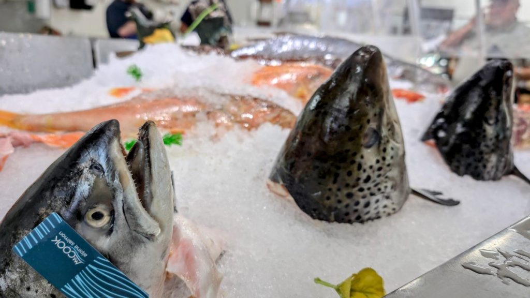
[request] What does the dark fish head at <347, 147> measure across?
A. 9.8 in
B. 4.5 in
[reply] B. 4.5 in
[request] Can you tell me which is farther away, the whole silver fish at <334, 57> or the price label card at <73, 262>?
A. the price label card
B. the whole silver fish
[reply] B. the whole silver fish
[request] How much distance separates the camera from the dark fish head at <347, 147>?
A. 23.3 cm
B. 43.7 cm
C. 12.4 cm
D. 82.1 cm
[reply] B. 43.7 cm
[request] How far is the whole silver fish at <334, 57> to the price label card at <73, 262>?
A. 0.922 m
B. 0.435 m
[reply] A. 0.922 m
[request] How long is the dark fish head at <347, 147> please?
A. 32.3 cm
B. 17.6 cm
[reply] B. 17.6 cm
